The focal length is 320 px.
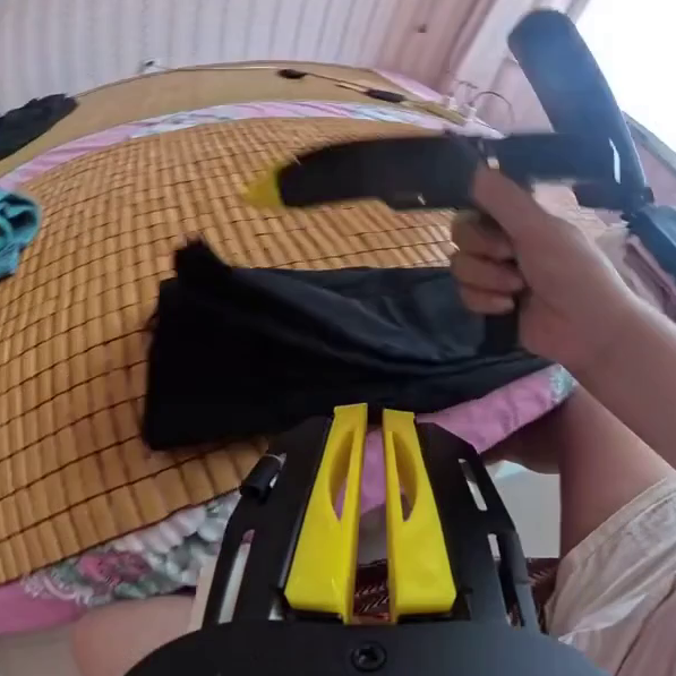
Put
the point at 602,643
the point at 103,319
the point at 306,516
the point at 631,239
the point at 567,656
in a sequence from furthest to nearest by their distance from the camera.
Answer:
the point at 631,239 > the point at 103,319 > the point at 602,643 > the point at 306,516 > the point at 567,656

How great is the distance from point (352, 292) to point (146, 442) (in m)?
0.247

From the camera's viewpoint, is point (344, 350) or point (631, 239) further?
point (631, 239)

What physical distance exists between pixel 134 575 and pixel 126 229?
0.390 m

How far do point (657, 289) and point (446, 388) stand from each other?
602mm

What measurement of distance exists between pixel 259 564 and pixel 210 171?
0.566 m

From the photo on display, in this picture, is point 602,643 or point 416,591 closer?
point 416,591

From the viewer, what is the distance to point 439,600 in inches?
1.88

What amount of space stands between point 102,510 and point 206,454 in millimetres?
94

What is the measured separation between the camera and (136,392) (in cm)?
24.1

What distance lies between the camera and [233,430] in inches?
9.00

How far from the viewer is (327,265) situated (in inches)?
14.78

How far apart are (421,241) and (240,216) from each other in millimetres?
248

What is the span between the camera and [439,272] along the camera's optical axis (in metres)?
0.400

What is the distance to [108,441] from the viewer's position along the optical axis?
0.211m

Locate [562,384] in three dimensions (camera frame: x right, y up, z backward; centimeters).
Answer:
(28.5, -4.8, -34.0)

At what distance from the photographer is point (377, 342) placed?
28.8cm

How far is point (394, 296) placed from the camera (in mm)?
357

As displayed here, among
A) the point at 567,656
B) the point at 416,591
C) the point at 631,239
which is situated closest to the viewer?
the point at 567,656

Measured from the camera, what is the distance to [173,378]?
24.0cm

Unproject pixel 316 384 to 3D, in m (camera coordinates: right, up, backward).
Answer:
(-0.018, -0.038, -0.264)

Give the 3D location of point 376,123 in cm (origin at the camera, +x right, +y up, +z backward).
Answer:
(8.4, 58.3, -77.3)

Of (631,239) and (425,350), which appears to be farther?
(631,239)
